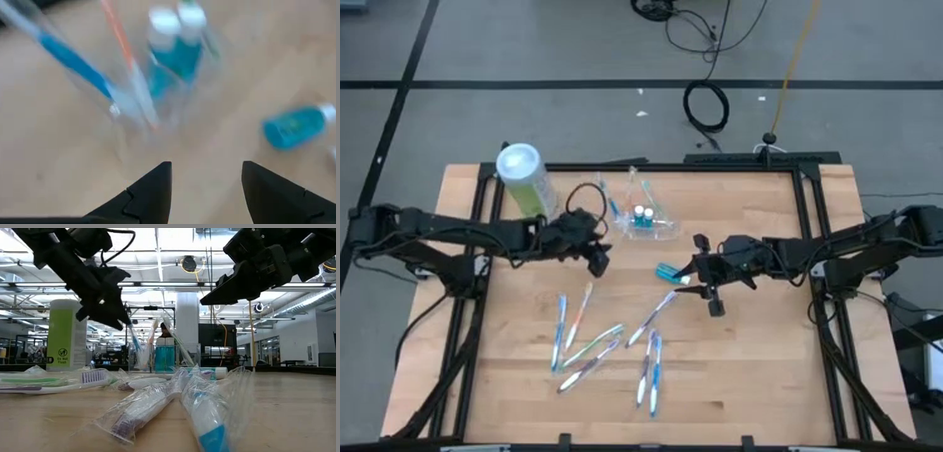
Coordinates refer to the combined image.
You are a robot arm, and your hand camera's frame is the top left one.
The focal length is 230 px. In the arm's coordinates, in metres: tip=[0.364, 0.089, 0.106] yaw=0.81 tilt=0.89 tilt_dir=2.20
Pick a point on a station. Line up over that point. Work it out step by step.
Station: pixel (158, 84)
Where the gripper would land: (168, 210)
Error right in the image ~ -0.021 m
Error up in the image ~ 0.108 m
Image right, in the arm's axes = (cos(yaw), sin(yaw)) = (cos(0.81), sin(0.81)) = (0.689, 0.724)
Image up, in the arm's axes = (-sin(yaw), cos(yaw)) = (-0.724, 0.689)
Move = error right * image right + error up * image up = -0.021 * (0.689, 0.724) + 0.108 * (-0.724, 0.689) = (-0.093, 0.059) m
Target = tip + move = (0.364, 0.089) + (-0.093, 0.059) = (0.271, 0.148) m
Distance to move = sqrt((-0.093)**2 + 0.059**2) = 0.110 m
Already lined up (within 0.02 m)? 0.110 >= 0.02, so no
